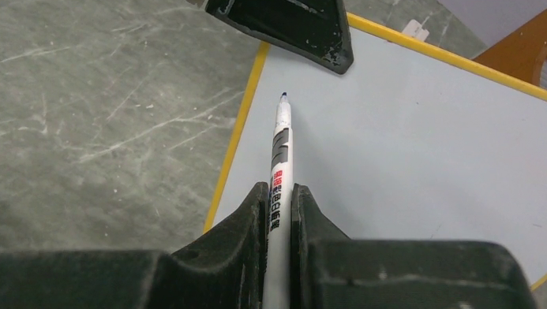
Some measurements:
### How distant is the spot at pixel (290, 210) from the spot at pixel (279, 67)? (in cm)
11.2 cm

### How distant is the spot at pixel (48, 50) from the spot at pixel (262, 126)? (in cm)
30.2 cm

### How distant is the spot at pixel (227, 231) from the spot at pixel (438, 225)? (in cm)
25.7 cm

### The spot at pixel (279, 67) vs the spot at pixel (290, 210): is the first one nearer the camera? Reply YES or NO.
NO

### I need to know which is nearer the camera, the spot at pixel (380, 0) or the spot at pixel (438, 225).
The spot at pixel (438, 225)

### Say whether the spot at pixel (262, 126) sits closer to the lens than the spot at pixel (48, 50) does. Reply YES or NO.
YES

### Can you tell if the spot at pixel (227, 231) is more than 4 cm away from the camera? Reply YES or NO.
YES

